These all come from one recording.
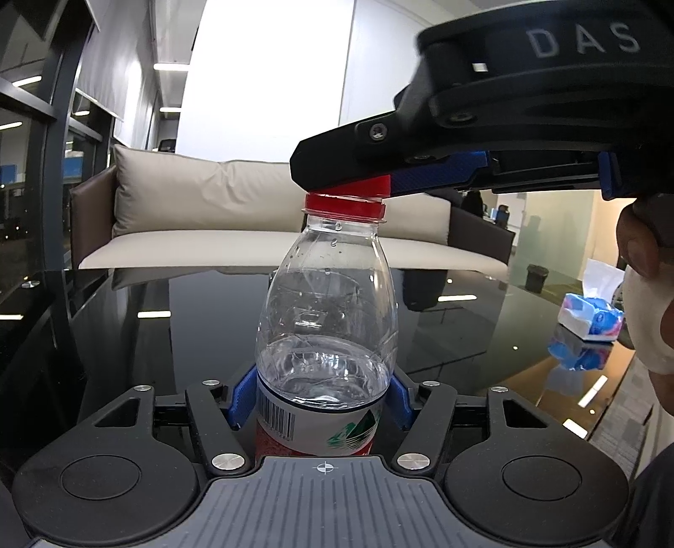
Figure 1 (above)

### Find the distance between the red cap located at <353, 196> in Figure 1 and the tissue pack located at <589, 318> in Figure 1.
48.8 cm

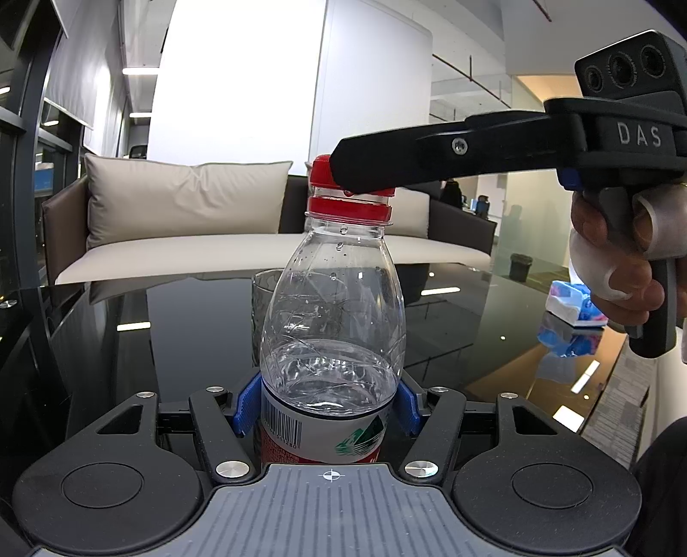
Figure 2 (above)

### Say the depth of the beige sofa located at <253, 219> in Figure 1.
121.6 cm

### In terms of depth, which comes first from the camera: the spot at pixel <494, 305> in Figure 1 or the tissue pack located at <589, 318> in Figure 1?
the tissue pack located at <589, 318> in Figure 1

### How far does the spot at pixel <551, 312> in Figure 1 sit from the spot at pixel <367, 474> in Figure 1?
61.9 cm

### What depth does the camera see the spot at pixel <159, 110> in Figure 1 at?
409.0 cm

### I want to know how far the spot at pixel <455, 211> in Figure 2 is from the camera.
159.3 cm

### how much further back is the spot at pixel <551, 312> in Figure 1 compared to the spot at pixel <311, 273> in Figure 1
39.1 cm

